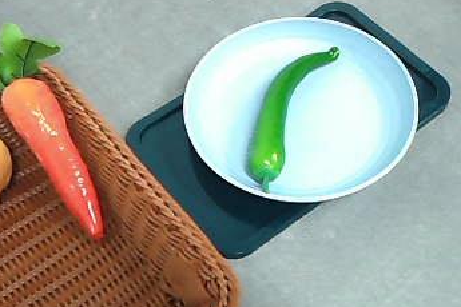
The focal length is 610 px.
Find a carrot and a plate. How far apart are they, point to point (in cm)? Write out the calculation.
Carrot: pixel (32, 110), depth: about 47.0 cm
Plate: pixel (353, 108), depth: about 54.8 cm
Gap across the image: about 26.3 cm
Depth gap = 54.8 - 47.0 = 7.8 cm
Distance = sqrt(gap across the image^2 + depth gap^2) = sqrt(26.3^2 + 7.8^2) = 27.4 cm
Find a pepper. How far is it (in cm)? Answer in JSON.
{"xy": [267, 152], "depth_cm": 49.1}
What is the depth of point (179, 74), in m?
0.58
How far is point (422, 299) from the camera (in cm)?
46.2
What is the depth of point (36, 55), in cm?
47.9
